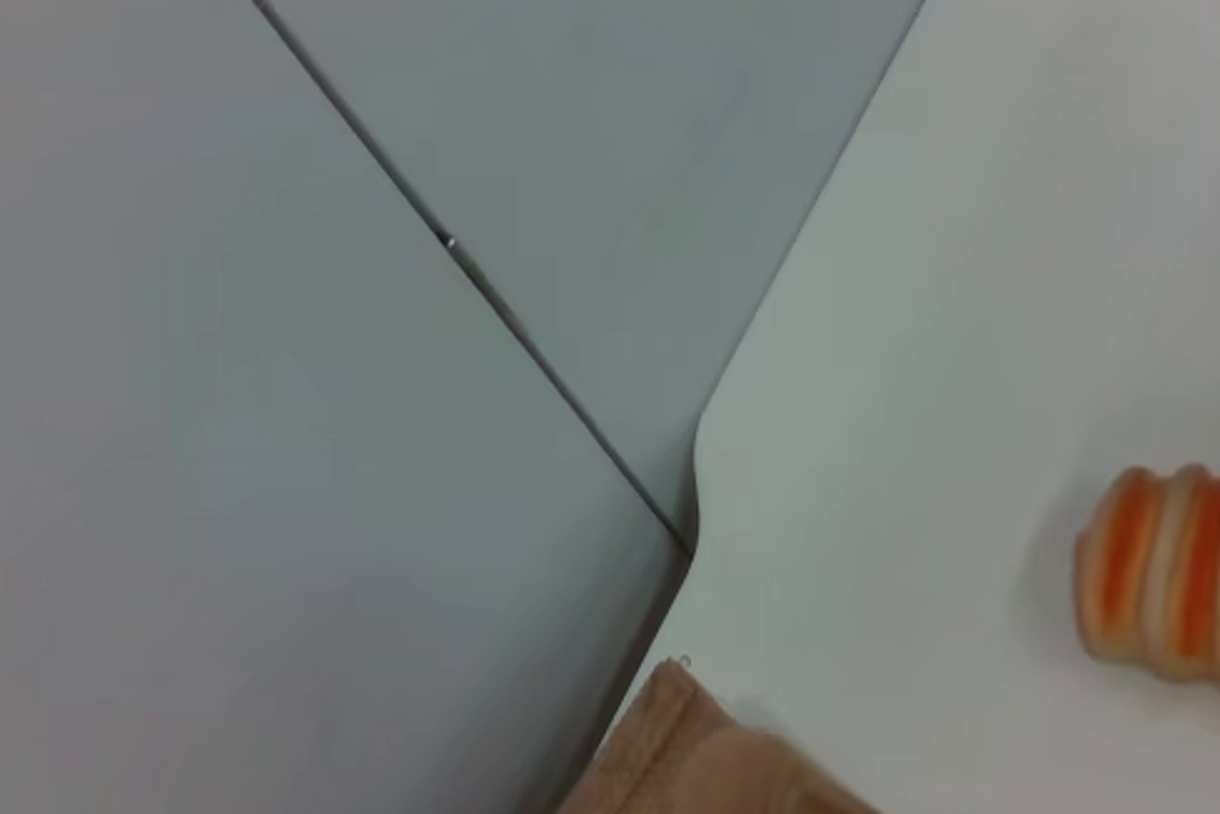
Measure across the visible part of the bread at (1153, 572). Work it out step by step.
Physical size: about 5.2 cm
Edge pixels: (1153, 473), (1153, 672)
Apparent size = 672 - 473 = 199 px
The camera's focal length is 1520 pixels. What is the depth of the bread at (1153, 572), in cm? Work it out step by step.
Distance = focal length * physical size / apparent size = 1520 * 5.2 / 199 = 39.7 cm
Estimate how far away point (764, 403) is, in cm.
51.9
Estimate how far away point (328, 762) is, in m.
0.44
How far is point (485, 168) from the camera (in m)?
0.42
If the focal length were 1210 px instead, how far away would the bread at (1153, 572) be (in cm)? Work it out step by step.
Distance = focal length * physical size / apparent size = 1210 * 5.2 / 199 = 31.6 cm
